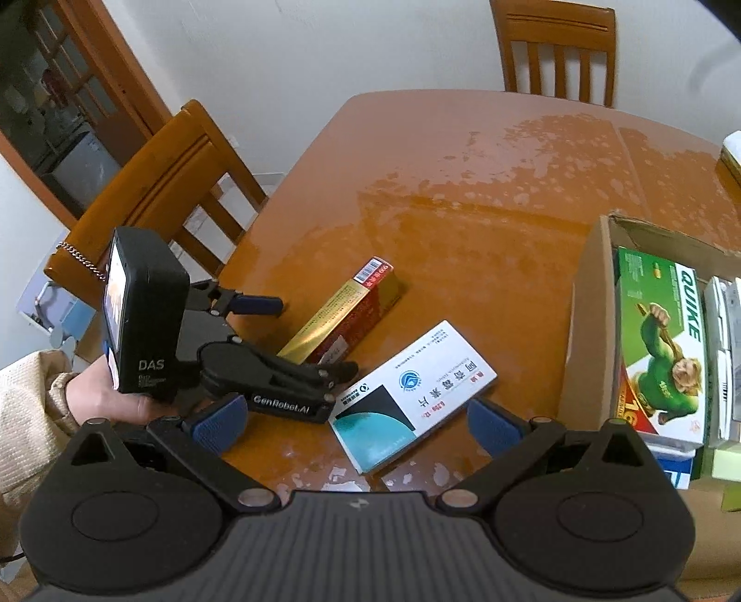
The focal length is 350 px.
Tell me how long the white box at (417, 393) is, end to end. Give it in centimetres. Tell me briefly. Around 11.7 cm long.
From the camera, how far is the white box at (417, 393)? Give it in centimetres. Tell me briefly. About 23.5 cm from the camera.
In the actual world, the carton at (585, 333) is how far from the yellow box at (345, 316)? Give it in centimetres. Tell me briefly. Best guess: 17.3 cm.
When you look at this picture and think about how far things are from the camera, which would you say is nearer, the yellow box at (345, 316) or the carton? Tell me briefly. The nearer one is the carton.
